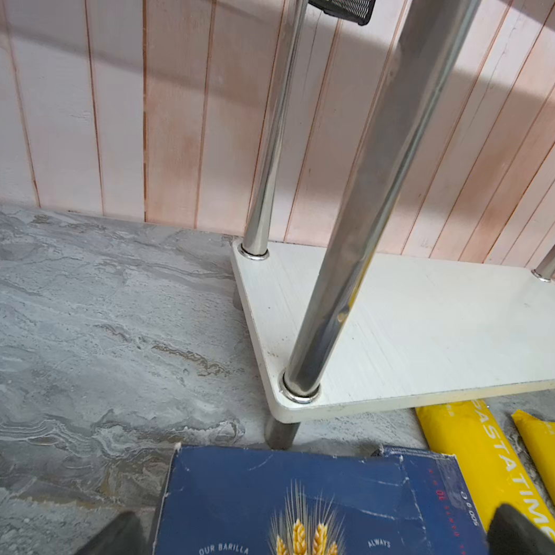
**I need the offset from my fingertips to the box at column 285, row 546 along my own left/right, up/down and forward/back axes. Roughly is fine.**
2 cm to the left, 8 cm down, 4 cm forward.

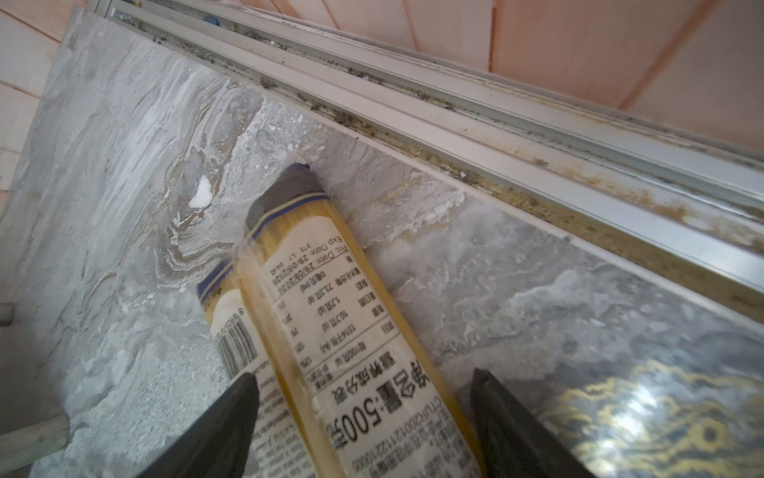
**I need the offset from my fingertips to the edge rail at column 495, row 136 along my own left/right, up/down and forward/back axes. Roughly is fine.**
7 cm to the right, 7 cm up, 9 cm forward.

